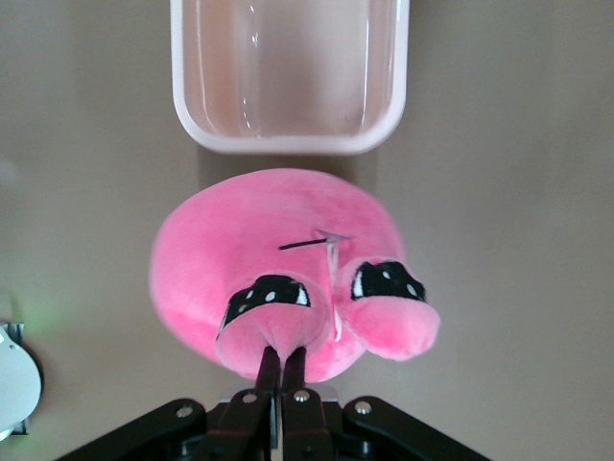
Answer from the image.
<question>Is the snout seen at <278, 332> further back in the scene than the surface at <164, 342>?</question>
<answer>no</answer>
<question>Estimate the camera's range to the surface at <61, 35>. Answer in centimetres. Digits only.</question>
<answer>53.7</answer>
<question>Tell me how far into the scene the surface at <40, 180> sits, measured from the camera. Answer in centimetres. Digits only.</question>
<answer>56.2</answer>
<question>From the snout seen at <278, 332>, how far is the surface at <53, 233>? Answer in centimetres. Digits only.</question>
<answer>55.9</answer>
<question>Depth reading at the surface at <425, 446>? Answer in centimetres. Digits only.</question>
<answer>9.2</answer>
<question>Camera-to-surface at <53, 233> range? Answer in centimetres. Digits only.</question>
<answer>56.8</answer>
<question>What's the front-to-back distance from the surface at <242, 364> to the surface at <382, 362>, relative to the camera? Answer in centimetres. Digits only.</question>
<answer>37.0</answer>
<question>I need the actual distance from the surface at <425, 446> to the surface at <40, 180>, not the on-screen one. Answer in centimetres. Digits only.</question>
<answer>65.7</answer>
